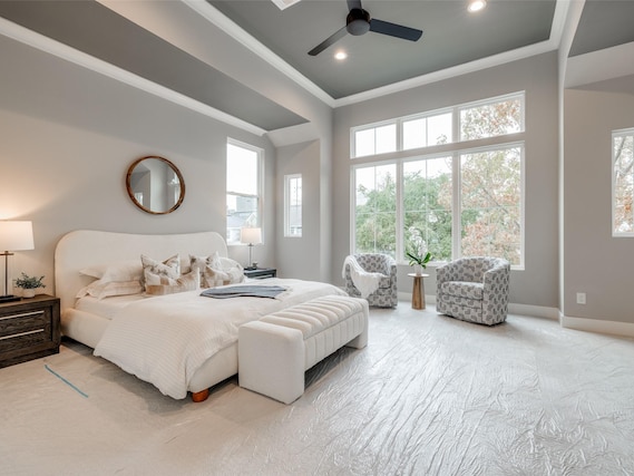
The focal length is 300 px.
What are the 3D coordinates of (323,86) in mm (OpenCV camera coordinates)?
(121, -2632, 5291)

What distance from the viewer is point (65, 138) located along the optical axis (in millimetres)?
3328

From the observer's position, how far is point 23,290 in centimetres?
289

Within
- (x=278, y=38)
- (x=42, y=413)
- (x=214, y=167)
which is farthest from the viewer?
(x=214, y=167)

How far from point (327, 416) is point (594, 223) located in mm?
3856

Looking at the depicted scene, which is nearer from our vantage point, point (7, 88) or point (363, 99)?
point (7, 88)

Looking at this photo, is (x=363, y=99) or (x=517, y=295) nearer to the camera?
(x=517, y=295)

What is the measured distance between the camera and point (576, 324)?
12.0 ft

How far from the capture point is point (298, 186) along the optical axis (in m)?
5.96

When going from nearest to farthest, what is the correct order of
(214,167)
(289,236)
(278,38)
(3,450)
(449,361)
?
(3,450) < (449,361) < (278,38) < (214,167) < (289,236)

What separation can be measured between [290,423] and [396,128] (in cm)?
492

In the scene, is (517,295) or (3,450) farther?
(517,295)

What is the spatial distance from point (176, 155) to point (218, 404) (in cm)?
354

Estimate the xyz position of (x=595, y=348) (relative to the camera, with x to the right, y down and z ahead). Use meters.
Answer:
(2.81, 1.11, 3.05)

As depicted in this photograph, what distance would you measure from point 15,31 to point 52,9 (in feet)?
2.25

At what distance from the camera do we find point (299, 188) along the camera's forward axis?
5.95 meters

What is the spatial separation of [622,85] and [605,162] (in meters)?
0.89

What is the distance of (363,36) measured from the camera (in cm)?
388

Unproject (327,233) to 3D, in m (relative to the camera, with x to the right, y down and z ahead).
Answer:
(0.20, -0.09, 5.82)

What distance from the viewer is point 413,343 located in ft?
10.5

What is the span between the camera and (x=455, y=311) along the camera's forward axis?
4.06m

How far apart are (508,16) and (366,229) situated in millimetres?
3513

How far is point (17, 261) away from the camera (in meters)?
3.03
